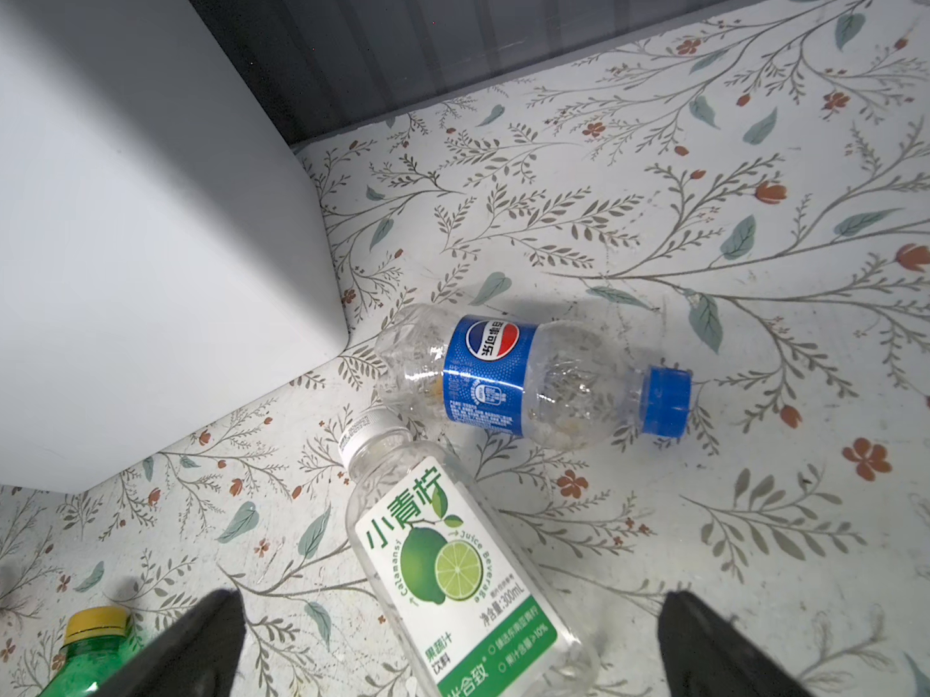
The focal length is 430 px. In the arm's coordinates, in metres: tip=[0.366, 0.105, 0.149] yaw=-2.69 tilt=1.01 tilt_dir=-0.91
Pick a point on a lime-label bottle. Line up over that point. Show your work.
Lime-label bottle: at (458, 592)
Where the gripper would land: (524, 619)
Error right in the image ≈ -0.027 m
Error up in the image ≈ 0.010 m
Image right, in the arm's axes = (cos(yaw), sin(yaw)) = (cos(-2.69), sin(-2.69)) = (-0.900, -0.436)
Image up, in the arm's axes = (-sin(yaw), cos(yaw)) = (0.436, -0.900)
Move = error right × image right + error up × image up = -0.027 × (-0.900, -0.436) + 0.010 × (0.436, -0.900) = (0.029, 0.003) m
Target = tip + move = (0.366, 0.105) + (0.029, 0.003) = (0.395, 0.108) m
Distance to move = √(0.029² + 0.003²) = 0.029 m
Lined up to begin with (within 0.02 m)? 0.029 ≥ 0.02, so no
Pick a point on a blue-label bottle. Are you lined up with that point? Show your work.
Blue-label bottle: at (530, 383)
Where the gripper would land: (524, 619)
Error right in the image ≈ 0.015 m
Error up in the image ≈ 0.090 m
Image right, in the arm's axes = (cos(yaw), sin(yaw)) = (cos(-2.69), sin(-2.69)) = (-0.900, -0.436)
Image up, in the arm's axes = (-sin(yaw), cos(yaw)) = (0.436, -0.900)
Move = error right × image right + error up × image up = 0.015 × (-0.900, -0.436) + 0.090 × (0.436, -0.900) = (0.026, -0.088) m
Target = tip + move = (0.366, 0.105) + (0.026, -0.088) = (0.392, 0.017) m
Distance to move = √(0.026² + (-0.088)²) = 0.092 m
Lined up (within 0.02 m)? 0.092 ≥ 0.02, so no
